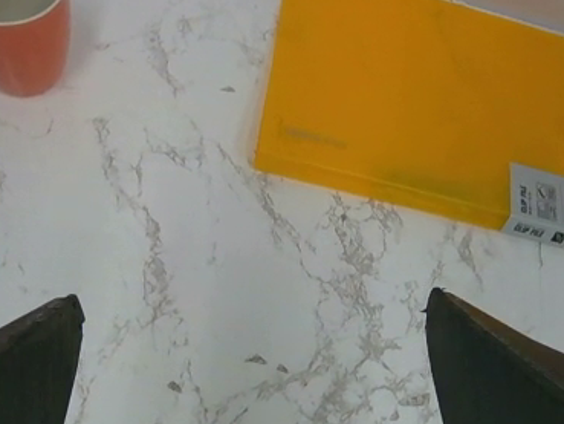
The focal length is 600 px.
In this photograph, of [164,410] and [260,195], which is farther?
[260,195]

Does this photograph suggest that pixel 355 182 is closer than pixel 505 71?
Yes

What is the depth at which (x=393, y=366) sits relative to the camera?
1.507 ft

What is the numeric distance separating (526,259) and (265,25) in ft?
1.02

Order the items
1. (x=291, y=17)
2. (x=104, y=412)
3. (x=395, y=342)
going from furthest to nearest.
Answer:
1. (x=291, y=17)
2. (x=395, y=342)
3. (x=104, y=412)

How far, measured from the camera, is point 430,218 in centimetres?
51.8

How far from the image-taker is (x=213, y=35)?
0.53 meters

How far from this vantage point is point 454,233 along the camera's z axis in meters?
0.52

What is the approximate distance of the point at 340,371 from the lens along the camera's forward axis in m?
0.45

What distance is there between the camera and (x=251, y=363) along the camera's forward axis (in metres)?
0.43

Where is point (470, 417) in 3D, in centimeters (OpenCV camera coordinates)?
(3.7, 4.1, 11.8)

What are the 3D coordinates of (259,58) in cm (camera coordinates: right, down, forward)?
(-2.1, -13.5, 53.5)

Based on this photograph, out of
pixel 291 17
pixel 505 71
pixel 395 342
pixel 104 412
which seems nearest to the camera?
pixel 104 412

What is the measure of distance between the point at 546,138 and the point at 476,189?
0.11 meters

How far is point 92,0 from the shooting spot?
0.52 meters

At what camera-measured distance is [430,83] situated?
1.855 ft

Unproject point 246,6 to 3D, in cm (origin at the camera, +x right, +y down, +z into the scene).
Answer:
(-3.3, -18.7, 55.4)

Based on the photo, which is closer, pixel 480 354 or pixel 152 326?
pixel 480 354

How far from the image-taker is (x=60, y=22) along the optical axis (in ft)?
1.32

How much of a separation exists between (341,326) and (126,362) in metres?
0.16

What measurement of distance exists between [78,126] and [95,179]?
0.158 ft

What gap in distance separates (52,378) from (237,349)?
0.32m

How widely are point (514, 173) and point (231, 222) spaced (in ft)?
0.83
